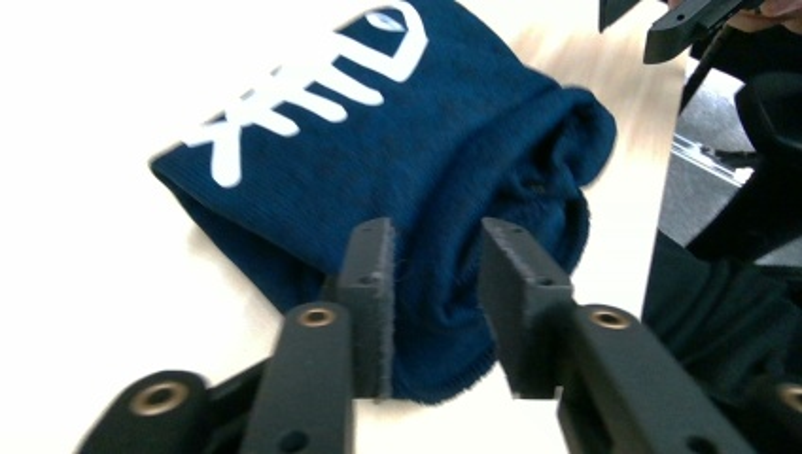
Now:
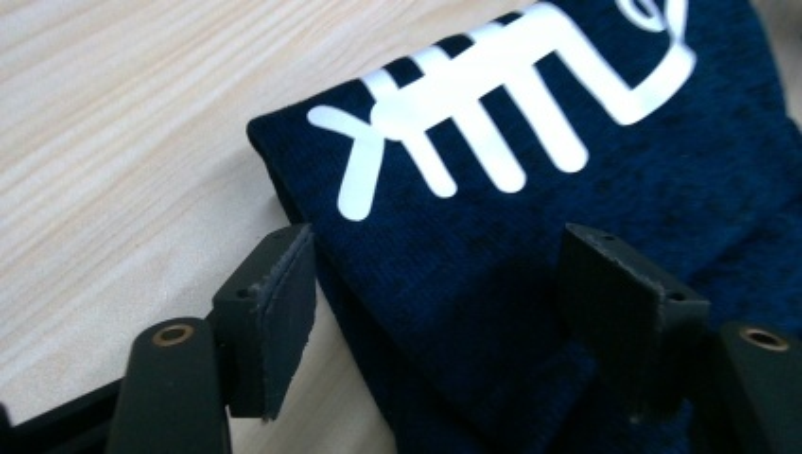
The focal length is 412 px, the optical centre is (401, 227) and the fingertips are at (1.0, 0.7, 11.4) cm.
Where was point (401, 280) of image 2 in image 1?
[276, 210]
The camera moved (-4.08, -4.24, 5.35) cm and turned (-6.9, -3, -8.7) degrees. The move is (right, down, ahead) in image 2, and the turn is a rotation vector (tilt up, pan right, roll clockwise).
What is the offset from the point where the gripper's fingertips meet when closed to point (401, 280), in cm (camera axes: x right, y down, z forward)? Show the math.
In image 1: (276, 210)
Lens distortion: small
With the camera's turn undone = (276, 210) rotated by (6.9, 3, 8.7) degrees = (305, 143)
Parallax in y = 143 - 280 = -137 px
Pixels from centre = 143 - 227 = -84 px
Depth = (focal length × move down - pixels from centre × move ahead) / parallax = (412 × (-4.24) - (-84) × 5.35) / (-137) = (-1746.88 - (-449.4)) / (-137) = -1297.48 / (-137) = 9.5 cm
Right of the camera = (x - centre x) × depth / focal length = (401 - 401) × 9.5 / 412 = 0.0 cm
Down from the camera = (y - centre y) × depth / focal length = (280 - 227) × 9.5 / 412 = 1.2 cm
Offset = (right, down, depth) - fingertips = (0.0, 1.2, 9.5) - (1.0, 0.7, 11.4) = (-1.0, 0.5, -1.9) cm
Between the fingers? yes
